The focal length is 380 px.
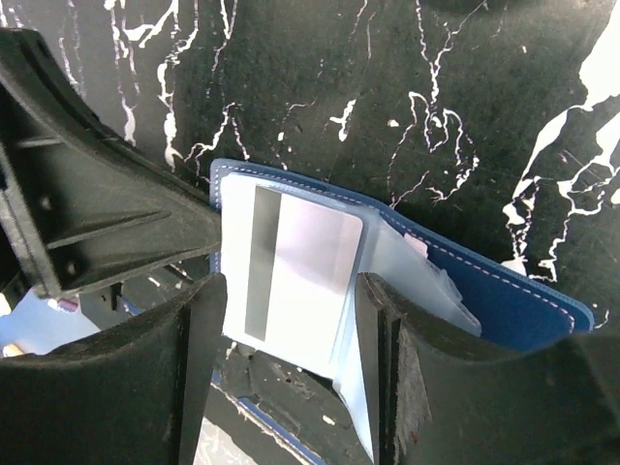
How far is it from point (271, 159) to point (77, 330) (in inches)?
13.21

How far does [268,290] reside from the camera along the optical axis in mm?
185

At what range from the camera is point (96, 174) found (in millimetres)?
154

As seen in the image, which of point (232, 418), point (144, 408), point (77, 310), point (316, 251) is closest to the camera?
point (144, 408)

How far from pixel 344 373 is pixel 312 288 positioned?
48mm

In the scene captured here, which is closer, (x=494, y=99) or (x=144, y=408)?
(x=144, y=408)

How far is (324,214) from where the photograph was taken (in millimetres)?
154

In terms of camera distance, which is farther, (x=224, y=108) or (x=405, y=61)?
(x=224, y=108)

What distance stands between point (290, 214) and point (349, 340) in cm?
6.5

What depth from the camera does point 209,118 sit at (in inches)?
7.14

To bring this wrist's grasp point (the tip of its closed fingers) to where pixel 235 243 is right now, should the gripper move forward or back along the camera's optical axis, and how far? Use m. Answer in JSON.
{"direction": "forward", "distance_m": 0.032}

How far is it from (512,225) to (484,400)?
0.305 feet

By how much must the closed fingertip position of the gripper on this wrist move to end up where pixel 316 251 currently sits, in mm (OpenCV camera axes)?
(10, -10, 14)

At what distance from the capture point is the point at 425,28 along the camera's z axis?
0.120 m

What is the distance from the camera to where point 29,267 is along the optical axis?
0.149m

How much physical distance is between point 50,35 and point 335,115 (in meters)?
0.193

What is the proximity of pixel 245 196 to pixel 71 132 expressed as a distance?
0.070 m

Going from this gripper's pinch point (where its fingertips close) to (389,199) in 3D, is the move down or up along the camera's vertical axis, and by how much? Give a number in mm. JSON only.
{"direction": "up", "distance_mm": 31}

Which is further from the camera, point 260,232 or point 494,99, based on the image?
point 260,232

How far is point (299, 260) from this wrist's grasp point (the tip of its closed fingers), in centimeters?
2.1

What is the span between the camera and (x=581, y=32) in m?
0.101

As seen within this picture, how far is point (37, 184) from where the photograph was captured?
14.5cm

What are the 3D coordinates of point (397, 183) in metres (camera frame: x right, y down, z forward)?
(0.033, -0.020, 0.145)

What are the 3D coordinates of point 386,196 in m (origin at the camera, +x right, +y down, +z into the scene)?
(0.029, -0.016, 0.149)

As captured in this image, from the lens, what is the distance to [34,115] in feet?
0.431

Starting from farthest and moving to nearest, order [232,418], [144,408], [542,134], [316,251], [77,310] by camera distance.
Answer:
[77,310], [232,418], [316,251], [542,134], [144,408]

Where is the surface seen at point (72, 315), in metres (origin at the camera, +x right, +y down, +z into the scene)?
(-0.238, 0.079, 0.376)
